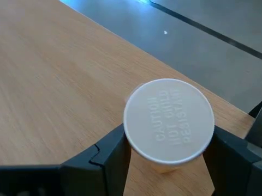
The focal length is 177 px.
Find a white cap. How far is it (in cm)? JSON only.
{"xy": [168, 119], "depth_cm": 8.2}
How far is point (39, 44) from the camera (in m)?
0.201
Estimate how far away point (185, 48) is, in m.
1.474
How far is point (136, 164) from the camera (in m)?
0.138
